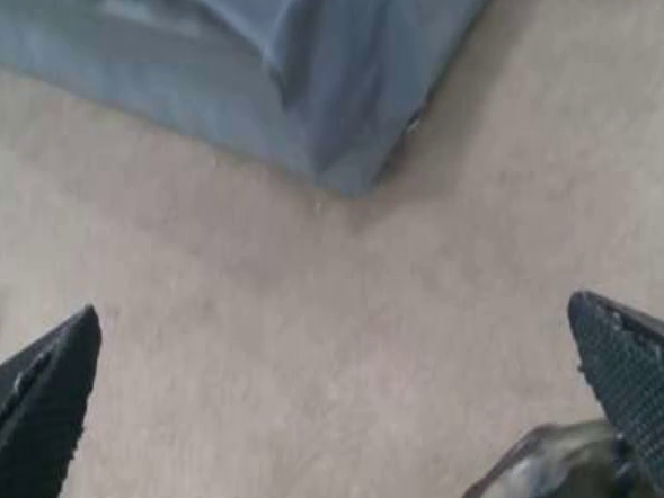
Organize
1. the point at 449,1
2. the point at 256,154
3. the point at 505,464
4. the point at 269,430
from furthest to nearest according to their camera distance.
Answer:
the point at 256,154, the point at 449,1, the point at 269,430, the point at 505,464

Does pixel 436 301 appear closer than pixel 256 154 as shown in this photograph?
Yes

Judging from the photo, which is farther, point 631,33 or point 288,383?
point 631,33

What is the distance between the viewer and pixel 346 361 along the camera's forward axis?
0.598 m

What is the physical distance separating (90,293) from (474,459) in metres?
0.513

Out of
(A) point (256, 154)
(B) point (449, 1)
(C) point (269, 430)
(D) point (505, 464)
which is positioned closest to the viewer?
(D) point (505, 464)

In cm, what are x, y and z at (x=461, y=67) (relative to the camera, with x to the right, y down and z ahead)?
(18.8, -19.9, 85.5)

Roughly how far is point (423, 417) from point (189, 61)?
1.537ft

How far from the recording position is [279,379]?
23.55 inches

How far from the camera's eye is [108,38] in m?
0.844

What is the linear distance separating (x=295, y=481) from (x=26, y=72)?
3.090 feet

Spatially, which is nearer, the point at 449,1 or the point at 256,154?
the point at 449,1

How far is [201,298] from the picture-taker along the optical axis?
2.242ft

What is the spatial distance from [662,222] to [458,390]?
0.885 ft

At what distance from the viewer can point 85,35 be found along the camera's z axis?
0.880 meters

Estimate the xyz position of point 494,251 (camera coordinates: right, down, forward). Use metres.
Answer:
(0.181, 0.004, 0.648)

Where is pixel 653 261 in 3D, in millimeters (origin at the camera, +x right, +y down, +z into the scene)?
(329, 12, 601)

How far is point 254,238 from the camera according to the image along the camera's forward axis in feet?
2.386

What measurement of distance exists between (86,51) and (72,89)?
0.140 metres

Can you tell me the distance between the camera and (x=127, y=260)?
29.34 inches

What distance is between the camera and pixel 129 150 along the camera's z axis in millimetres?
892

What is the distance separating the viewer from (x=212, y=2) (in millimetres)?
557

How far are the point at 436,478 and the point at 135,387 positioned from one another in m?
0.346
